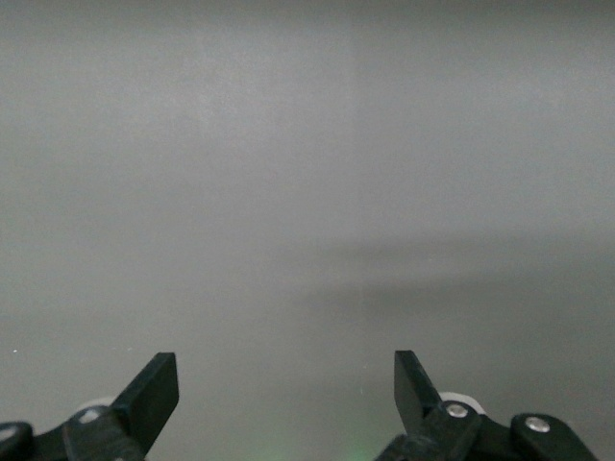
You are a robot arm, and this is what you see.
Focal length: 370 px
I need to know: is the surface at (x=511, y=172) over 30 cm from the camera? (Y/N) Y
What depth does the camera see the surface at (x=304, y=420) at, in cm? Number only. 63.6
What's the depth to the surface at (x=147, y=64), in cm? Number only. 51.6
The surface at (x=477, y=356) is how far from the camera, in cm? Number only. 61.3
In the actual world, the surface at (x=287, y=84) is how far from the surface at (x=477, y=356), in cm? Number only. 52.3
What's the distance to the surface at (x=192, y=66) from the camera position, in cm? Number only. 51.7
